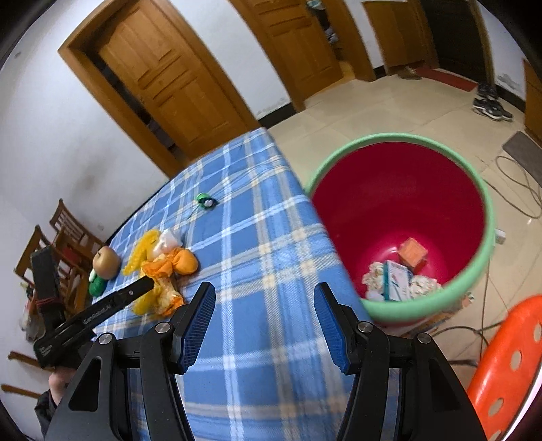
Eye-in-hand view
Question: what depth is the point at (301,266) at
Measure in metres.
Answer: That's 0.180 m.

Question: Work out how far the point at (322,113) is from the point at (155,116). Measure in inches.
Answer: The distance is about 64.5 in.

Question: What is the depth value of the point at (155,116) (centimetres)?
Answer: Somewhere near 171.0 cm.

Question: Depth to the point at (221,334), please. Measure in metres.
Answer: I'd say 0.176 m.

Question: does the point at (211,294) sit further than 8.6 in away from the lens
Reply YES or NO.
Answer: NO

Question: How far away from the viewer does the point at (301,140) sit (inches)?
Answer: Close to 53.8 in.

